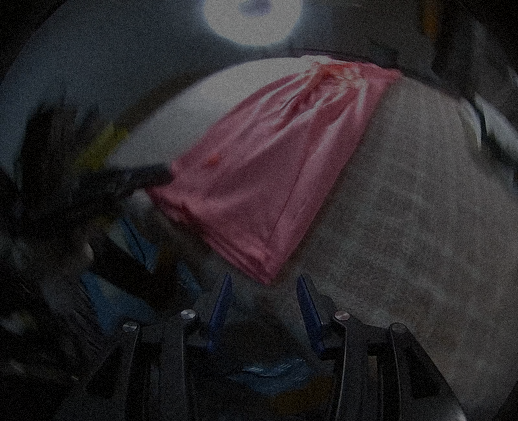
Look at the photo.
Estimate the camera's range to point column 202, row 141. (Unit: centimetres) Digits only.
27.4

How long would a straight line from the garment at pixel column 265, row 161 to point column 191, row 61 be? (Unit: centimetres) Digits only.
259.8

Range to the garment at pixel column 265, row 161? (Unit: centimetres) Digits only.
20.7

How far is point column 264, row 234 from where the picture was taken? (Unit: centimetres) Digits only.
16.3

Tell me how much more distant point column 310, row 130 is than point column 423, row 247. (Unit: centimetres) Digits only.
9.5

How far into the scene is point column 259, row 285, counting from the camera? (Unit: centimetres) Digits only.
14.7

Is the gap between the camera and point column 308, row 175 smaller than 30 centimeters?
yes

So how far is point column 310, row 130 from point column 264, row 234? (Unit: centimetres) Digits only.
15.2

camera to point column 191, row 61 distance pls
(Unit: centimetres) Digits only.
170.7

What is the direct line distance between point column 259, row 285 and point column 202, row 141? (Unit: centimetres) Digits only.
23.2

